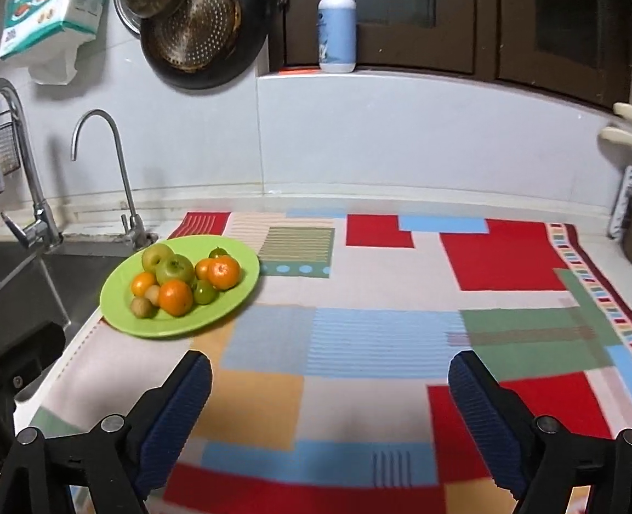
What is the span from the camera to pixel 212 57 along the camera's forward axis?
16.99 inches

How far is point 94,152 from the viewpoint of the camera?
0.571 metres

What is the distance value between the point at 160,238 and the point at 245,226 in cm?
16.0

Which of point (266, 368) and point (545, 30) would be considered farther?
point (545, 30)

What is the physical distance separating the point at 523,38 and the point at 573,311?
1.581 feet

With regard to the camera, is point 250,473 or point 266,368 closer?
point 250,473

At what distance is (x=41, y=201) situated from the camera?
53.7 centimetres

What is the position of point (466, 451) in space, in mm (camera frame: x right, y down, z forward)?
(120, 157, 221)

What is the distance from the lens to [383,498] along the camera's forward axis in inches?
7.71

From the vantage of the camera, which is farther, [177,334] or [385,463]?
[177,334]

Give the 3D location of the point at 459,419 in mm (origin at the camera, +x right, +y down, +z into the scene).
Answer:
(122, 141, 248)

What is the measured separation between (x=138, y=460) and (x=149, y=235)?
583mm

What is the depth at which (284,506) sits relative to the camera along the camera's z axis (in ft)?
0.636

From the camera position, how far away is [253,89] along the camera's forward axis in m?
0.493

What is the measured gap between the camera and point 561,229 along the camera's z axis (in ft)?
1.649

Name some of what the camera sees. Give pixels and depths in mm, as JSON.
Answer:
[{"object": "plate", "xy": [227, 303], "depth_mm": 370}]

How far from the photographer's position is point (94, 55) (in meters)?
0.460

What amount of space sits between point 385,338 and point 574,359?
224mm
